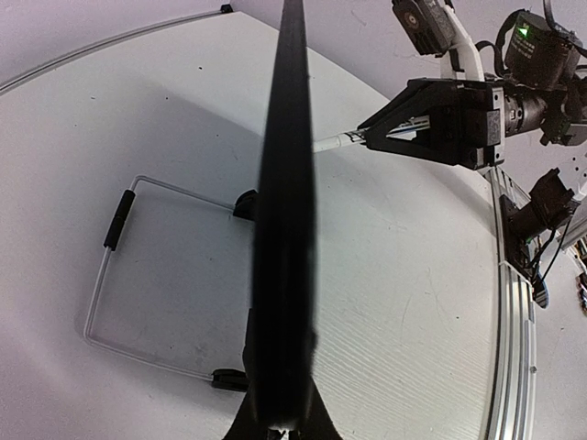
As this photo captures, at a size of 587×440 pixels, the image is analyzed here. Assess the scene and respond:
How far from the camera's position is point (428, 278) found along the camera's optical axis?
0.346m

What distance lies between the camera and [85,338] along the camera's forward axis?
7.06 inches

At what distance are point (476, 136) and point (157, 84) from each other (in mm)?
369

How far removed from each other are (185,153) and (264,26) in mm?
465

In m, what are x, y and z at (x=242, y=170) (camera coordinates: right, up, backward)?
(-0.046, 0.048, -0.330)

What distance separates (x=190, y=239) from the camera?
26.0 centimetres

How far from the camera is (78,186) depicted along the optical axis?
24.2 cm

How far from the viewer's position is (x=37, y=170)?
23.1 centimetres

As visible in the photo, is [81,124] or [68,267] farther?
[81,124]

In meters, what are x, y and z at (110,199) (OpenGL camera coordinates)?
(-0.156, 0.013, -0.249)

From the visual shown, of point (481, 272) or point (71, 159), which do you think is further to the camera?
point (481, 272)

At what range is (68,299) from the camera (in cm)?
18.9

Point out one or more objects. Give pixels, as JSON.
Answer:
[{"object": "dark vertical bar", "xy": [285, 230]}, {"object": "thin wire stand", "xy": [119, 220]}]

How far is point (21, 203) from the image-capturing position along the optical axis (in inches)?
8.18

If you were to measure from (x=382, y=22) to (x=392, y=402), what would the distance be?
2.152ft

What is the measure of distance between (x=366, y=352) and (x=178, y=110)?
335 millimetres

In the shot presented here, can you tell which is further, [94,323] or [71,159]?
[71,159]

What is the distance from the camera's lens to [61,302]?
0.185 meters
